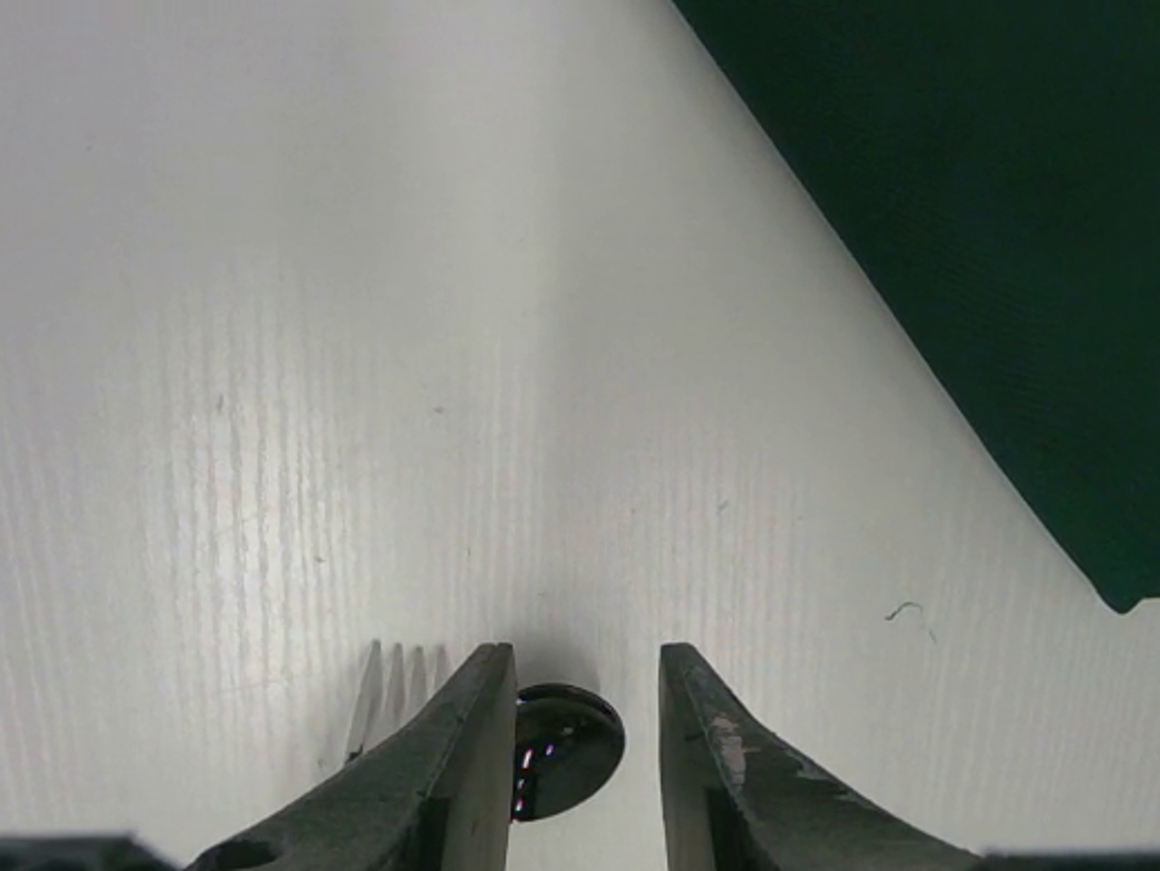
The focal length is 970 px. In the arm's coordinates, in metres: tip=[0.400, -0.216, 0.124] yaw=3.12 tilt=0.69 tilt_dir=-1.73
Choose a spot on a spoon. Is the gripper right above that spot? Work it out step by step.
Spoon: at (569, 746)
Spot straight below the gripper: (540, 528)
Error right in the picture ≈ 0.005 m
Error up in the picture ≈ -0.055 m
Picture right, in the arm's axes = (cos(yaw), sin(yaw)) = (cos(3.12), sin(3.12)) = (-1.000, 0.022)
Picture up, in the arm's axes = (-sin(yaw), cos(yaw)) = (-0.022, -1.000)
Move = error right × picture right + error up × picture up = 0.005 × (-1.000, 0.022) + (-0.055) × (-0.022, -1.000) = (-0.004, 0.055) m
Goal = tip + move = (0.400, -0.216) + (-0.004, 0.055) = (0.396, -0.161) m
Distance to move = √((-0.004)² + 0.055²) = 0.055 m
Lined up (within 0.02 m)? 0.055 ≥ 0.02, so no
